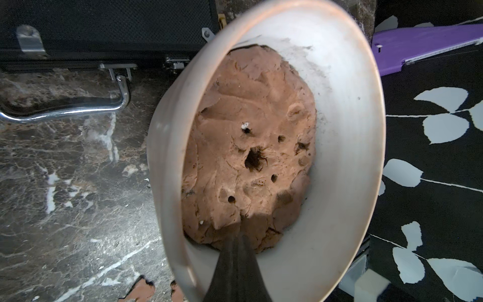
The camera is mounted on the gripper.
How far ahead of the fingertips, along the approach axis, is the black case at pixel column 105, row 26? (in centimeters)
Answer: 9.9 cm
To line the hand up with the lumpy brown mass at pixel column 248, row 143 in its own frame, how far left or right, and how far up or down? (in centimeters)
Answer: 0.8 cm to the right and 3.5 cm up
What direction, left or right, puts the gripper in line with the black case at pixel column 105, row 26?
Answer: left
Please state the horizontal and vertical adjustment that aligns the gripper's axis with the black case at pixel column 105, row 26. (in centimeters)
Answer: 10.6 cm to the left and 10.8 cm up
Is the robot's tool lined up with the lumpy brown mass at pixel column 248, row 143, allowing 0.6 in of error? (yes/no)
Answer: no
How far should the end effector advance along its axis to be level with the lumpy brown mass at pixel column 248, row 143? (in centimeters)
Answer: 4.7 cm
